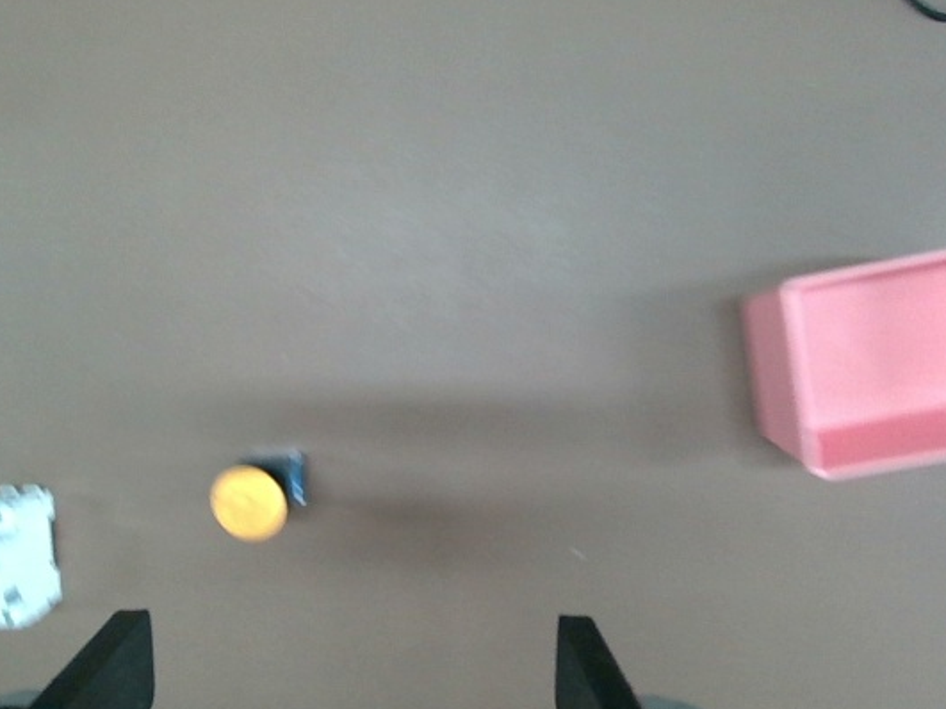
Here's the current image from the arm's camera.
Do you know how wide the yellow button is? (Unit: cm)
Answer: approx. 4.5 cm
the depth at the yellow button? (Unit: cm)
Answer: approx. 37.7 cm
